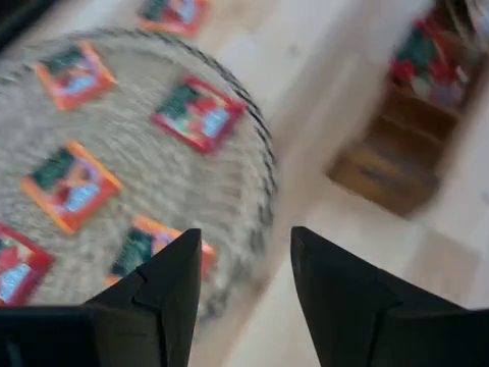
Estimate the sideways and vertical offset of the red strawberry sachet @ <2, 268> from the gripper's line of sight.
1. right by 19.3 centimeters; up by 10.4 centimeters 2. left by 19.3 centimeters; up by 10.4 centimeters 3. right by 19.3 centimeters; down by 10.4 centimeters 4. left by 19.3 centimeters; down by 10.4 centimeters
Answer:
4
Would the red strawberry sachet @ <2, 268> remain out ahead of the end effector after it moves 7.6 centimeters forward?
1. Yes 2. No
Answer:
1
